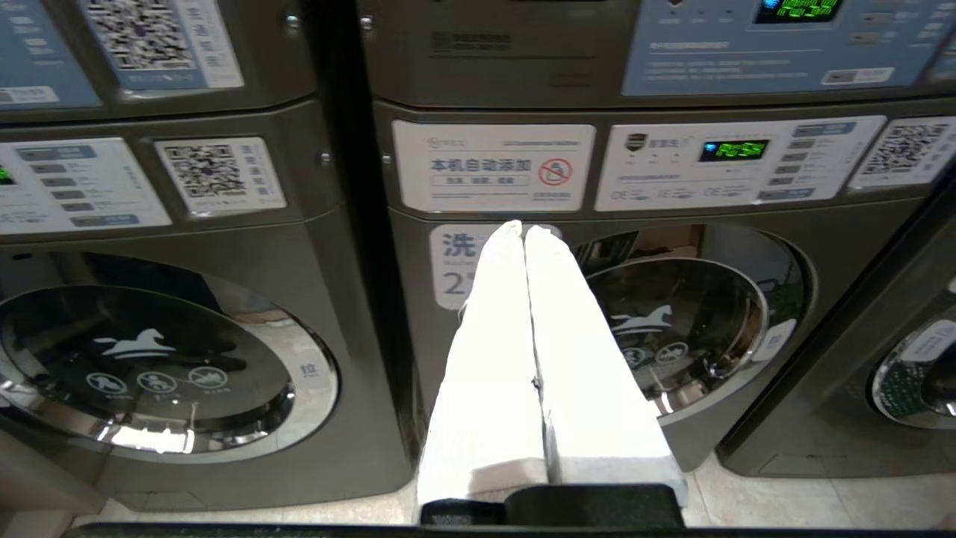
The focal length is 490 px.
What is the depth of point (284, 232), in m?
0.55
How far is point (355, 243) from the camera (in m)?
0.61
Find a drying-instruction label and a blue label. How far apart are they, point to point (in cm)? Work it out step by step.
Drying-instruction label: pixel (473, 167), depth ≈ 49.1 cm
Blue label: pixel (45, 83), depth ≈ 39.6 cm
Difference in the image plane ≈ 35.1 cm
Depth difference = 49.1 - 39.6 = 9.5 cm
Distance = √(difference in the image plane² + depth difference²) = √(35.1² + 9.5²) = 36.4 cm
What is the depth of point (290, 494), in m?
1.09
